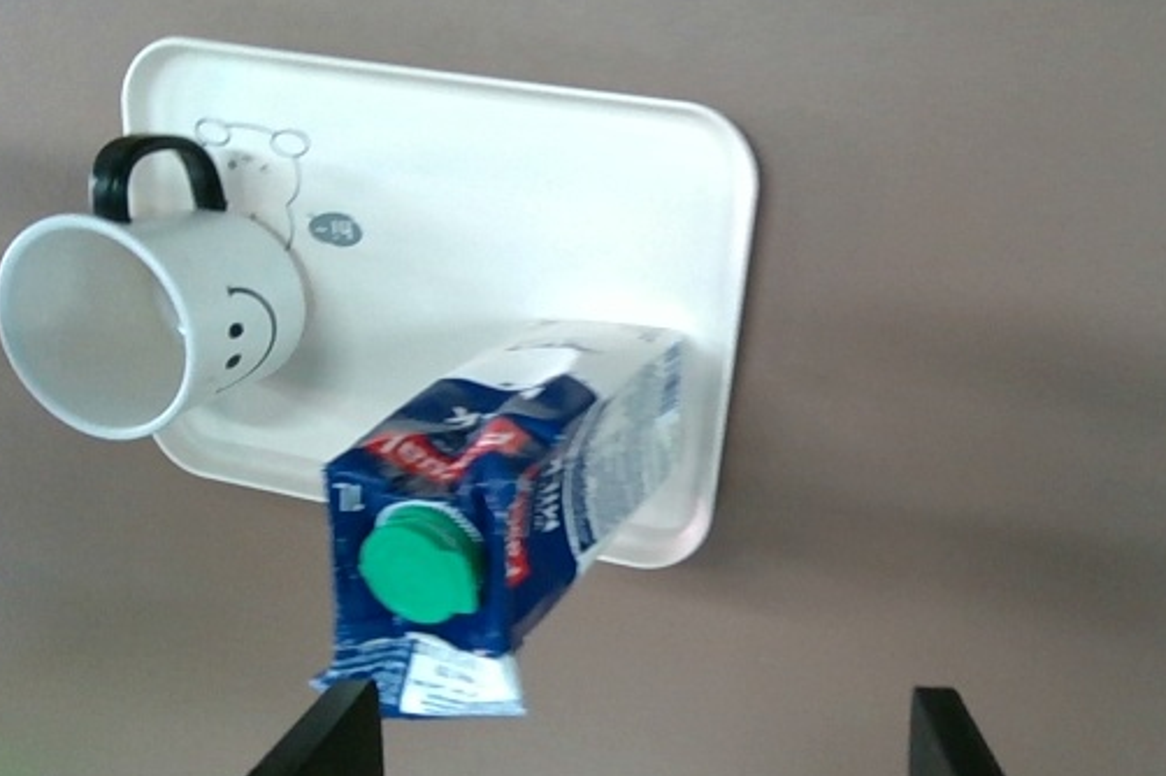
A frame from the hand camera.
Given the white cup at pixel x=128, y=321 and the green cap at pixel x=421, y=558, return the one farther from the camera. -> the white cup
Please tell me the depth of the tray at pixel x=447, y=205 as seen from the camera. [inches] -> 16.8 inches
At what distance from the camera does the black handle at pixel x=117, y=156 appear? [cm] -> 37.3 centimeters
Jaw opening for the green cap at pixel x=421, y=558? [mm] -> 35 millimeters
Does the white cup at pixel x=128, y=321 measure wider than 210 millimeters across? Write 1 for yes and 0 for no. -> 0
